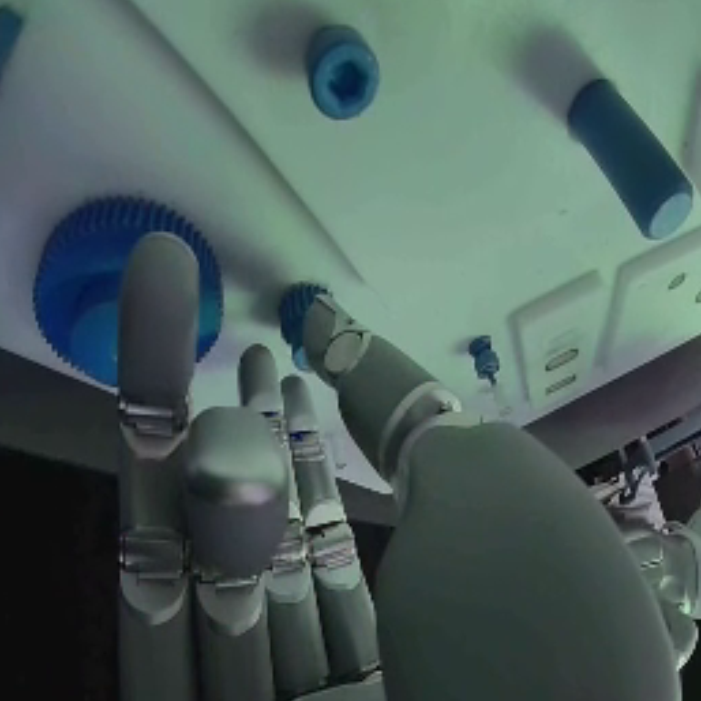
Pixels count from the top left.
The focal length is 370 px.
Which object, the surface at x=617, y=298 or the blue toothed gear at pixel x=80, y=274, has more distance to the camera?
(A) the surface at x=617, y=298 (B) the blue toothed gear at pixel x=80, y=274
Answer: A
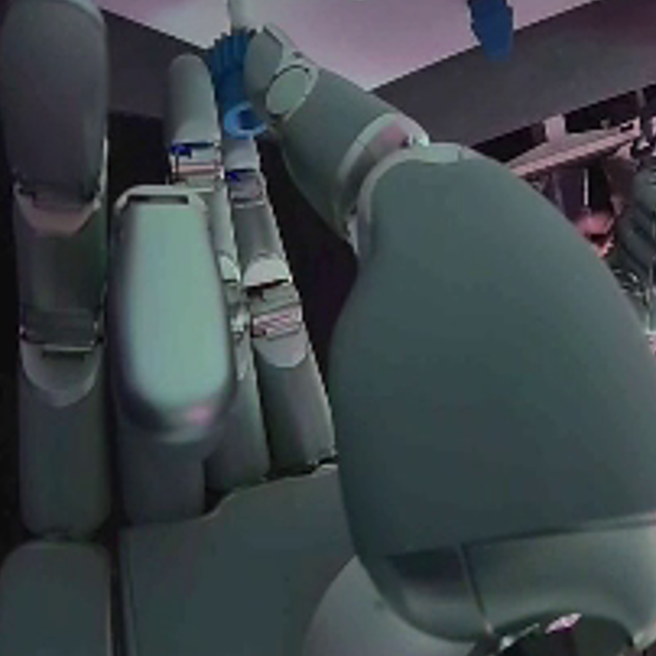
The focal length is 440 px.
Which object, the surface at x=504, y=30 or the surface at x=417, y=56, has more distance to the camera?
(A) the surface at x=504, y=30 (B) the surface at x=417, y=56
Answer: B
